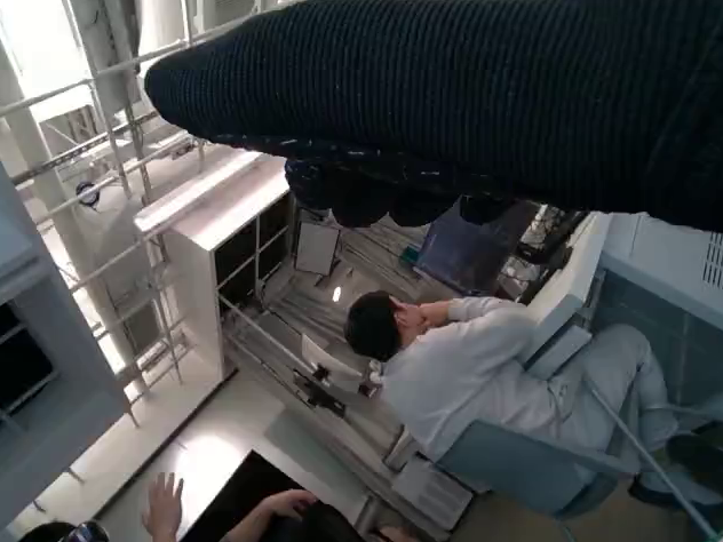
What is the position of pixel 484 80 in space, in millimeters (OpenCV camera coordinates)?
(16, -25, 59)

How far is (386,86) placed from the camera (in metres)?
0.063

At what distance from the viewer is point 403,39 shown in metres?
0.062

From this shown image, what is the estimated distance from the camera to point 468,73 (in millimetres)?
60

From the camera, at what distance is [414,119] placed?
6.4 centimetres

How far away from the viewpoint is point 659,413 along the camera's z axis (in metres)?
0.989

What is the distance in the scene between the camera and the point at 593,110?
0.182 feet

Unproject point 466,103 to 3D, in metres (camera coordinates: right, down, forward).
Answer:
(0.014, -0.022, 0.061)

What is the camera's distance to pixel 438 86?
6.1 centimetres

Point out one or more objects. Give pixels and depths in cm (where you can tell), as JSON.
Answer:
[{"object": "seated person", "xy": [476, 363]}, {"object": "glove", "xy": [476, 100], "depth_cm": 6.1}]

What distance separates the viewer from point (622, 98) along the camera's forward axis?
0.054 metres

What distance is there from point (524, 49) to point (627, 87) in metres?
0.013
